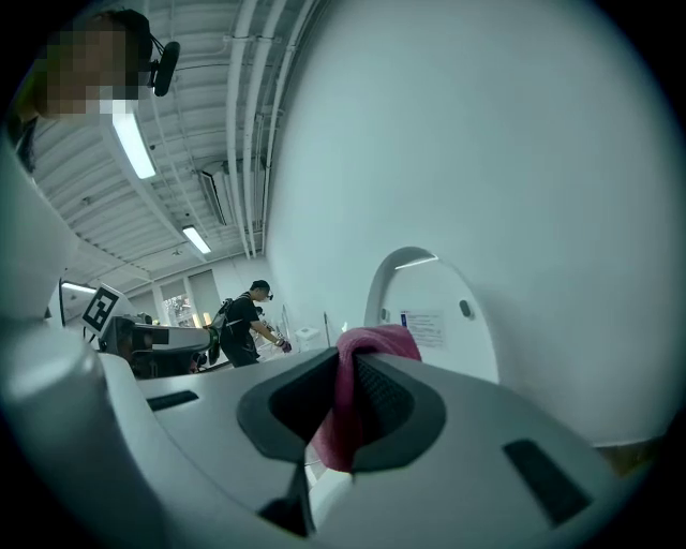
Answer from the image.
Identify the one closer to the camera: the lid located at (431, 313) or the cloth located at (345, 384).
cloth
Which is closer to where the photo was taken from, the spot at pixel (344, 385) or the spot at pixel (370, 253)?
spot at pixel (344, 385)
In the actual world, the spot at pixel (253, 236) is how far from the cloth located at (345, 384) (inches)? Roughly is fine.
140
